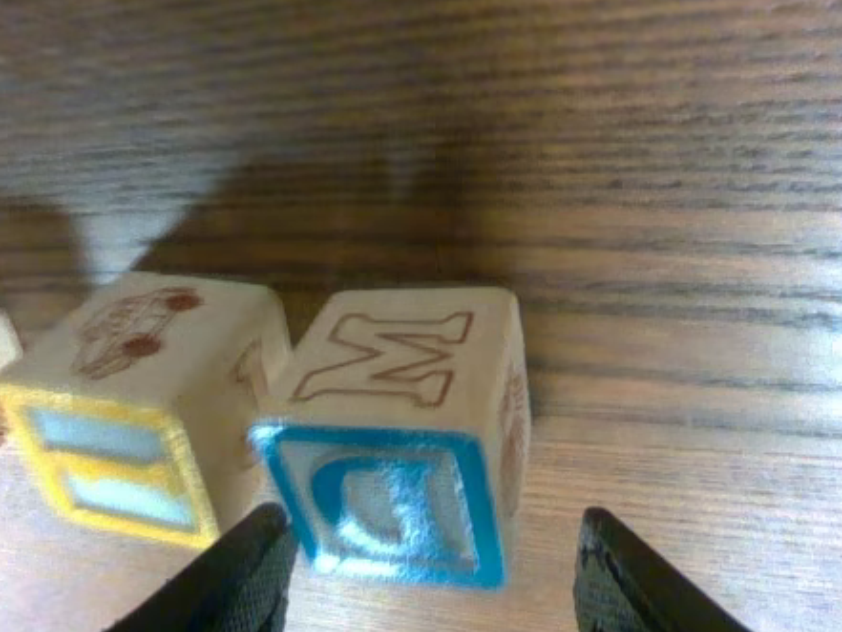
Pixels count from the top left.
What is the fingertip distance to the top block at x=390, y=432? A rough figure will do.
I estimate 3 cm.
